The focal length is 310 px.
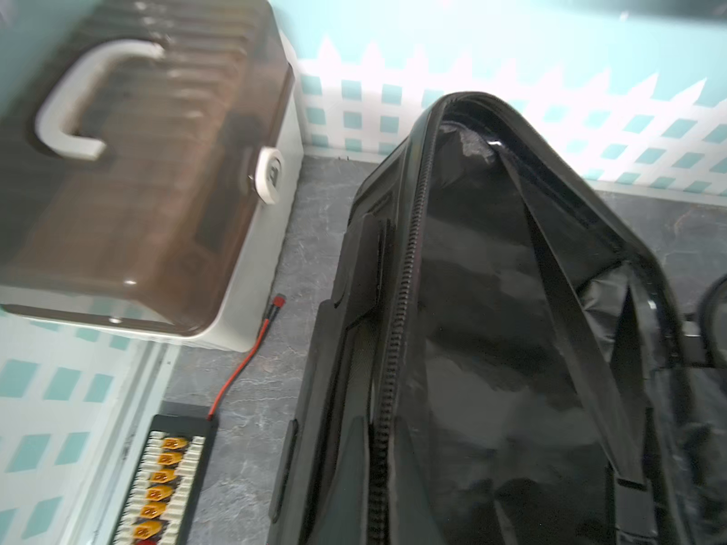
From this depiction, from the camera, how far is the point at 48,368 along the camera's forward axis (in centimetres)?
32.6

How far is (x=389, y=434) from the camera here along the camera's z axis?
81 mm

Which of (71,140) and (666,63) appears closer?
(71,140)

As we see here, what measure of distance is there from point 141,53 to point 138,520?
41.1 centimetres

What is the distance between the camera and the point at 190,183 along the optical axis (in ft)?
0.736

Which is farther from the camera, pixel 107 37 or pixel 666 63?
pixel 666 63

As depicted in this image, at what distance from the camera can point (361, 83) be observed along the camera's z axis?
43.1 cm

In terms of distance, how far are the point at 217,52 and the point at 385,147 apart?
11.78 inches

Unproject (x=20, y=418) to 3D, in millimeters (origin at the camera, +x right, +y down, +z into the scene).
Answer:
(-333, 133, 309)

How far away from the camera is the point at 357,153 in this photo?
19.98 inches

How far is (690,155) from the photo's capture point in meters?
0.454

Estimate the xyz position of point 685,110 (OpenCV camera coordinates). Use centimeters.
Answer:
(44.3, -20.9, 40.1)

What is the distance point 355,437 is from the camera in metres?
0.083

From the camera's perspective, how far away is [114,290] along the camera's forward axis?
7.77 inches

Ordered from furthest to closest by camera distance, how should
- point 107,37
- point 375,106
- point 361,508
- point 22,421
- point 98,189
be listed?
point 375,106 > point 22,421 > point 107,37 > point 98,189 > point 361,508

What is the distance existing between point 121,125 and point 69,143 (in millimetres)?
35

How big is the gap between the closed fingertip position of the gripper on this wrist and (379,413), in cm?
1.7

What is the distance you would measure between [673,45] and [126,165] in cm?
58.0

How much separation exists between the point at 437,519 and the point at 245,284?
25.2cm

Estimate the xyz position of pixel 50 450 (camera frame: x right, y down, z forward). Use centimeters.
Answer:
(-33.4, 17.8, 33.9)

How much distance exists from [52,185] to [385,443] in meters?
0.275

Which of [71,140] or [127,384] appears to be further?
[127,384]

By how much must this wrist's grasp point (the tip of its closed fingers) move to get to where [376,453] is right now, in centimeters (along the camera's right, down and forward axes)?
(0.0, -0.5, -1.7)

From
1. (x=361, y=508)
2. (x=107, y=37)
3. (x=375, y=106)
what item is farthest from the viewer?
(x=375, y=106)

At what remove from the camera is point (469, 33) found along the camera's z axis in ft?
1.191

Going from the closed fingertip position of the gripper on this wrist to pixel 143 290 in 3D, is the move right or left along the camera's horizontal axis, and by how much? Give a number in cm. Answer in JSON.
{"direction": "left", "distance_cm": 14.5}

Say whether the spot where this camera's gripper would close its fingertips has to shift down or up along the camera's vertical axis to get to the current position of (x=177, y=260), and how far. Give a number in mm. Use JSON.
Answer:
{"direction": "up", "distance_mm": 57}
